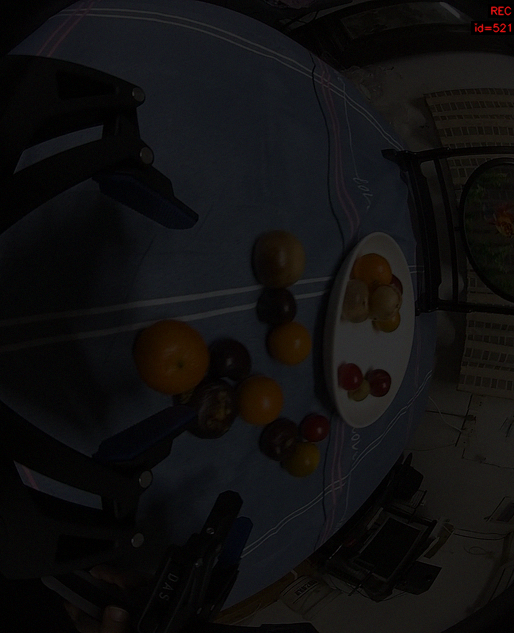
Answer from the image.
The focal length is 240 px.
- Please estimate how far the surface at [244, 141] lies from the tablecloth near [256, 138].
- around 16 millimetres
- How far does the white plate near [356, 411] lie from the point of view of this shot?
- around 287 millimetres
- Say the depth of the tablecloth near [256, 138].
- around 176 millimetres
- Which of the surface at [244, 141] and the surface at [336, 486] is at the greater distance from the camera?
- the surface at [336, 486]
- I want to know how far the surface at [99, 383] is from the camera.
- around 119 millimetres
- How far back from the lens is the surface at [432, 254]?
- around 426 millimetres
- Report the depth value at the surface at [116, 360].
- around 127 millimetres
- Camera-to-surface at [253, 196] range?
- around 180 millimetres
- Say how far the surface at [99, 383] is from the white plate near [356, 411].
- around 291 millimetres
